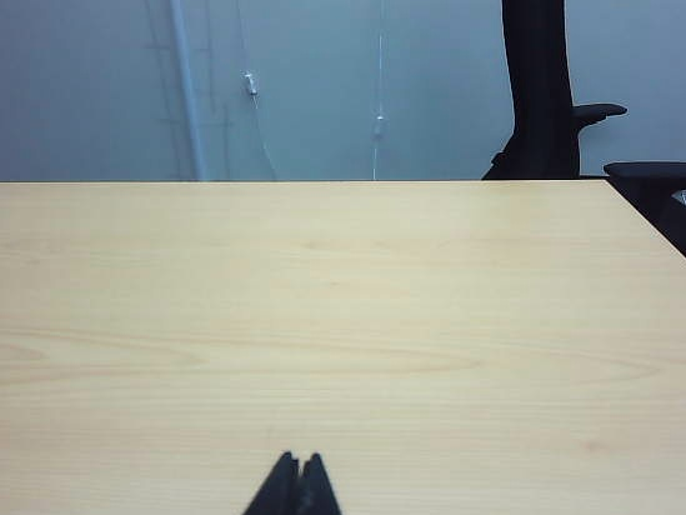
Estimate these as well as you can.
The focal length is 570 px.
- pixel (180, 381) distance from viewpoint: 0.38 m
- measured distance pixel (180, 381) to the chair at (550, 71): 1.12 m
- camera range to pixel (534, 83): 1.25 m
